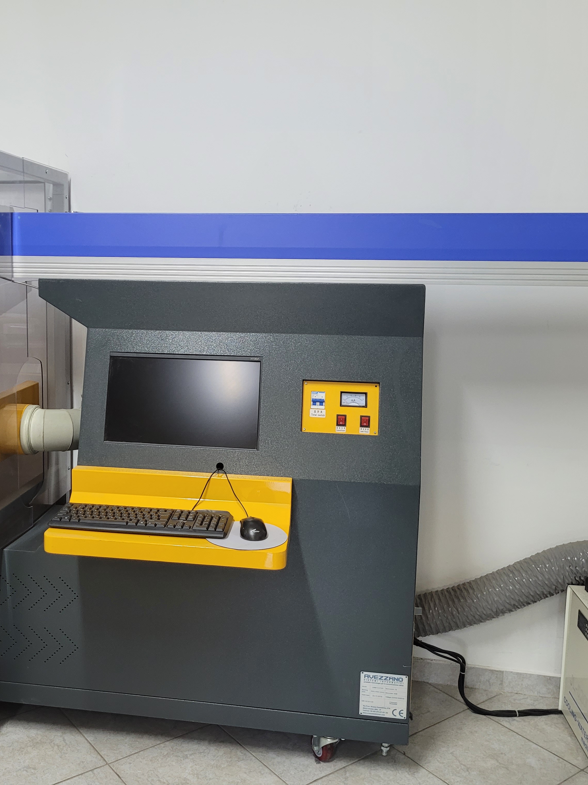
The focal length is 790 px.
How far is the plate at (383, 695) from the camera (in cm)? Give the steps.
Opposite edges: (359, 695), (407, 695)
True span ≈ 12.6 cm
Span in the image = 407 − 359 = 48 px
Distance from the camera = focal length × true span ÷ span in the image = 790 × 12.6 ÷ 48 = 207.4 cm
